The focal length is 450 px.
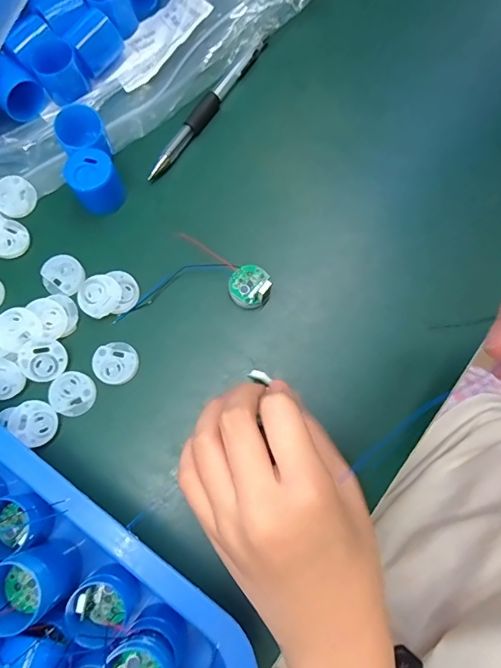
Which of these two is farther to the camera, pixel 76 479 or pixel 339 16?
pixel 339 16

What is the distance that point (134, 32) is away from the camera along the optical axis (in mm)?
328

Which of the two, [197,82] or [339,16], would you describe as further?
[339,16]

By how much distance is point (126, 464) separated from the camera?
0.26 m

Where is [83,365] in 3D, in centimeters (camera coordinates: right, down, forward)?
(-10.1, 1.9, 26.7)

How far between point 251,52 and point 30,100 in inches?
6.14

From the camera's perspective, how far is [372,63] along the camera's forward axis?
33.1 cm

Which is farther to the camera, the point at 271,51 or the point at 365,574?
the point at 271,51

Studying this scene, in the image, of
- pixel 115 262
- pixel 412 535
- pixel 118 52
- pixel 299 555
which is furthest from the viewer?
pixel 412 535

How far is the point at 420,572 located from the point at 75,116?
1.413 ft

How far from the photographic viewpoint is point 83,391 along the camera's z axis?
0.861ft

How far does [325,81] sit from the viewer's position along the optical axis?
1.083 feet

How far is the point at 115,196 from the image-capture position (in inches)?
11.30

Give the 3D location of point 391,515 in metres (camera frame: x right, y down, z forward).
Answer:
(0.135, 0.174, 0.423)

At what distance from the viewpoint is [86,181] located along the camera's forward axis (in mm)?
269

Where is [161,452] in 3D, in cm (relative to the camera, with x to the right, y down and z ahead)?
(-5.2, 6.9, 25.7)

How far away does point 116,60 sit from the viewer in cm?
31.9

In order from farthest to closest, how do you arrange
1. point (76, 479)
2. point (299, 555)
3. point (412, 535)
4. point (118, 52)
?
point (412, 535) → point (118, 52) → point (76, 479) → point (299, 555)

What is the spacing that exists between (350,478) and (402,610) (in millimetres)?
214

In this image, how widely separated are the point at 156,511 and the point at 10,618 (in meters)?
0.08

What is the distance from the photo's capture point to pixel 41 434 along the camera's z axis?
254 mm

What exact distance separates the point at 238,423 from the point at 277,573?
65 millimetres

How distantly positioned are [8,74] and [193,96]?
0.12m
